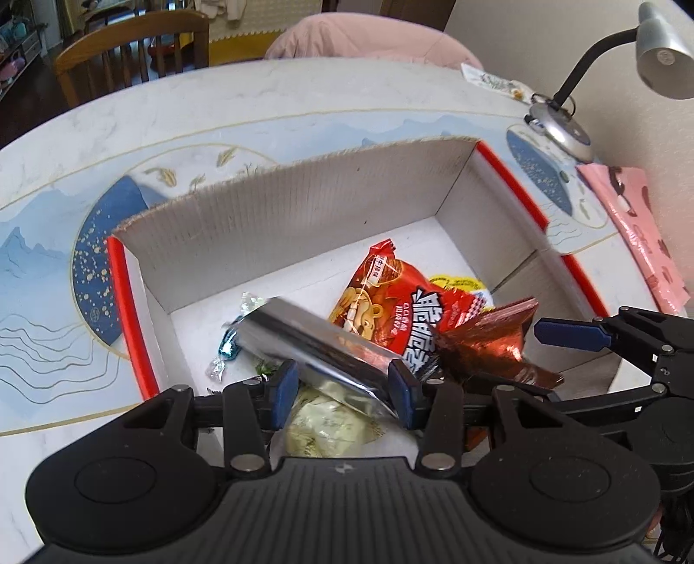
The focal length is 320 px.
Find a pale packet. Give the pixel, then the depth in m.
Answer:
(325, 425), 0.170 m

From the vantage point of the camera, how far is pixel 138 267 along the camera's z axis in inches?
6.11

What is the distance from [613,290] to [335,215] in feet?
1.347

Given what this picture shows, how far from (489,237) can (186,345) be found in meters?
0.267

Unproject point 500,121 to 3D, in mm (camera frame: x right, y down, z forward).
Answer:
(279, -298, 475)

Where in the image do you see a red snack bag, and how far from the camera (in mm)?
[391,304], 225 mm

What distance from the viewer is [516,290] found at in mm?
257

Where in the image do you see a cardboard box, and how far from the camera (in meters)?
[304,204], 0.212 meters

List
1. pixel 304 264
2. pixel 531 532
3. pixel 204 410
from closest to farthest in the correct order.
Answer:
1. pixel 531 532
2. pixel 204 410
3. pixel 304 264

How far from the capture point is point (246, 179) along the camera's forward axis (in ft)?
0.555

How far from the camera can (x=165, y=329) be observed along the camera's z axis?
201mm

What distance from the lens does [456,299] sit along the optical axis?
0.767ft

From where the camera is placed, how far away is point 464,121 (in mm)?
442

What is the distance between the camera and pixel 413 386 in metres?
0.109

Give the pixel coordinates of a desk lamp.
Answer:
(661, 59)

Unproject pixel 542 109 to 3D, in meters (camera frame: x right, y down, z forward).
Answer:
(0.418, -0.376, 0.511)

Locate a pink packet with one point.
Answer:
(638,230)

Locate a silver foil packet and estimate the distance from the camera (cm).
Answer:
(312,343), 17.8 cm

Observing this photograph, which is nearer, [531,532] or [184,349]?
[531,532]

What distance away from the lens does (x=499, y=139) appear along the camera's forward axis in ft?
1.450

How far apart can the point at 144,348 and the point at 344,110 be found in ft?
1.269

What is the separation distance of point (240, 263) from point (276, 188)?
6.9 centimetres

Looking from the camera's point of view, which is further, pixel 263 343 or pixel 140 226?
pixel 263 343
